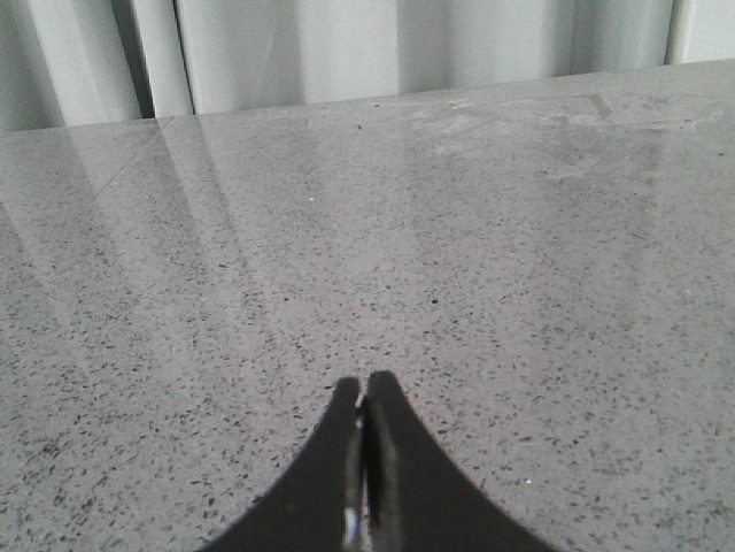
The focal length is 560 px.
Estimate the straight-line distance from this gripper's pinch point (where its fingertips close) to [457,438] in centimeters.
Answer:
8.9

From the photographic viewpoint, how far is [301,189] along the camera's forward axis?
1.360 ft

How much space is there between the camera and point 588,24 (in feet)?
2.064

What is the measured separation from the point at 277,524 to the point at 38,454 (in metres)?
0.183

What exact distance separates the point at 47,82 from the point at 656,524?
2.334 feet

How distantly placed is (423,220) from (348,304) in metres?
0.098

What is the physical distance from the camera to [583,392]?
0.209m

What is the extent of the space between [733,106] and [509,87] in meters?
0.209

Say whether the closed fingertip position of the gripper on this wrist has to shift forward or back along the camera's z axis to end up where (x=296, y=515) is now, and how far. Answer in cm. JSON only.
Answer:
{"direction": "back", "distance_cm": 4.8}

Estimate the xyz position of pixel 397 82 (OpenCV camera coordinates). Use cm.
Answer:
(3.8, -20.0, 63.0)

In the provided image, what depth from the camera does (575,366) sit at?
0.727ft

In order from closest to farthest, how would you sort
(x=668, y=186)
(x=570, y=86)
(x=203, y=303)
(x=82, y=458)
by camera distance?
(x=82, y=458)
(x=203, y=303)
(x=668, y=186)
(x=570, y=86)

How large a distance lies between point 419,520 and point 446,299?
20.6 centimetres

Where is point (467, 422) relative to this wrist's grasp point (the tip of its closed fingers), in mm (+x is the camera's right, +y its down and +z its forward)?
(34, 25, 85)

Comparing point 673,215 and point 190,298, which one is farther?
point 673,215

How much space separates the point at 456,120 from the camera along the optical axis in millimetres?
526

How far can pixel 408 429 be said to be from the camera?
9.0 cm

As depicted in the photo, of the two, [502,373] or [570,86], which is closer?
[502,373]

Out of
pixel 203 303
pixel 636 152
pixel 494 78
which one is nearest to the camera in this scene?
pixel 203 303

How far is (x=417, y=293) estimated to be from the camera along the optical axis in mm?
277

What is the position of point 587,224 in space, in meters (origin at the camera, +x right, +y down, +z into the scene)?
(0.127, -0.021, 0.322)

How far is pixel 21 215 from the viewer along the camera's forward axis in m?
0.418

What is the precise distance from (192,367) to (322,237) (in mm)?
125

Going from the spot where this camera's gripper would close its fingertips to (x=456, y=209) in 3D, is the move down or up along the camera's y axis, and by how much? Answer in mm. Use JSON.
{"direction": "up", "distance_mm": 65}

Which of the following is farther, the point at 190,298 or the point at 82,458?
the point at 190,298

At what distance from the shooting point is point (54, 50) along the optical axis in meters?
0.603

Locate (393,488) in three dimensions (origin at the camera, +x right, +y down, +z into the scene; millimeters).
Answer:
(4, 30, 75)
